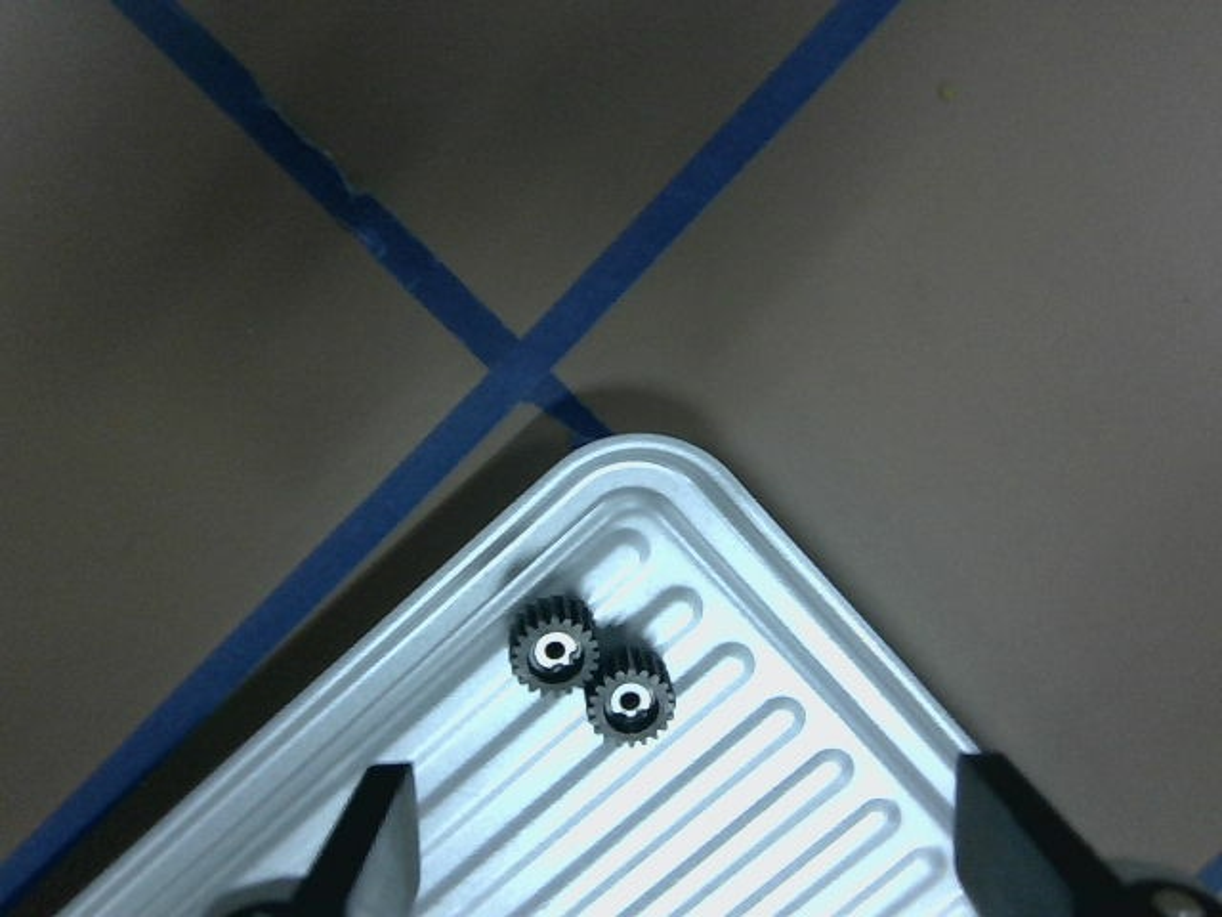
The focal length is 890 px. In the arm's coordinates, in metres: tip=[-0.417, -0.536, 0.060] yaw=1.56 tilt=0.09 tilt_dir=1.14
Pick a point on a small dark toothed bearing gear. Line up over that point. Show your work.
Small dark toothed bearing gear: at (554, 640)
Going straight down, the gripper lands at: (649, 674)
Offset right in the image ~ -0.022 m
Offset up in the image ~ 0.009 m
Image right, in the arm's axes = (cos(yaw), sin(yaw)) = (cos(1.56), sin(1.56)) = (0.011, 1.000)
Image up, in the arm's axes = (-sin(yaw), cos(yaw)) = (-1.000, 0.011)
Move = offset right * image right + offset up * image up = -0.022 * (0.011, 1.000) + 0.009 * (-1.000, 0.011) = (-0.009, -0.022) m
Target = tip + move = (-0.417, -0.536) + (-0.009, -0.022) = (-0.426, -0.558) m
Distance to move = sqrt((-0.009)**2 + (-0.022)**2) = 0.024 m
Lined up to begin with (within 0.02 m)? 0.024 >= 0.02, so no
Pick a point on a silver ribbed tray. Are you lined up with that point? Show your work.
Silver ribbed tray: at (795, 788)
Going straight down, the gripper lands at: (649, 674)
Offset right in the image ~ 0.038 m
Offset up in the image ~ -0.038 m
Image right, in the arm's axes = (cos(yaw), sin(yaw)) = (cos(1.56), sin(1.56)) = (0.011, 1.000)
Image up, in the arm's axes = (-sin(yaw), cos(yaw)) = (-1.000, 0.011)
Move = offset right * image right + offset up * image up = 0.038 * (0.011, 1.000) + (-0.038) * (-1.000, 0.011) = (0.038, 0.038) m
Target = tip + move = (-0.417, -0.536) + (0.038, 0.038) = (-0.379, -0.498) m
Distance to move = sqrt(0.038**2 + 0.038**2) = 0.054 m
Lined up (within 0.02 m)? 0.054 >= 0.02, so no
